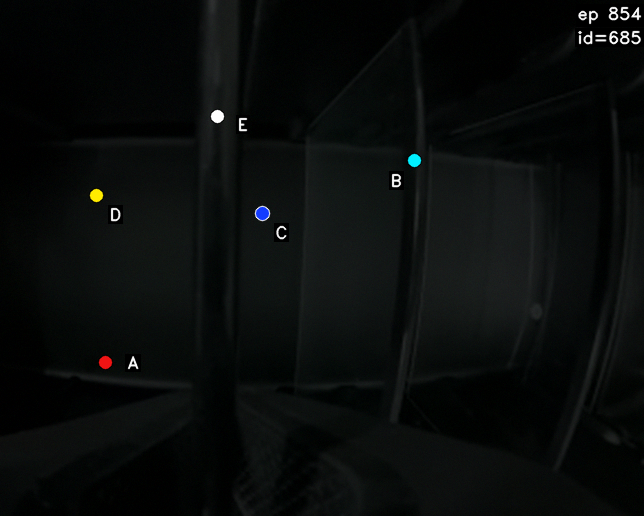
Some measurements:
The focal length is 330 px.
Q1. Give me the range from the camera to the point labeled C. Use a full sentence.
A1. From where the picture was taken, the point labeled C is about 356 mm away.

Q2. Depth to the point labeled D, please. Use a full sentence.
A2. In this image, the depth of the point labeled D is roughly 302 mm.

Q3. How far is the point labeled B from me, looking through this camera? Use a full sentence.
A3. Relative to the camera, the point labeled B sits at a depth of 147 mm.

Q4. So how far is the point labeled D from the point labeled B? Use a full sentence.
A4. Measured point to point, the point labeled D and the point labeled B are 323 mm apart.

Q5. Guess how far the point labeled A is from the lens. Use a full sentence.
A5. The depth of the point labeled A is 332 mm.

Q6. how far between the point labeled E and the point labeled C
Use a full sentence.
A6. The distance separating the point labeled E and the point labeled C is roughly 287 mm.

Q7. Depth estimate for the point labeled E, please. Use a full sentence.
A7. In this image, the depth of the point labeled E is roughly 72 mm.

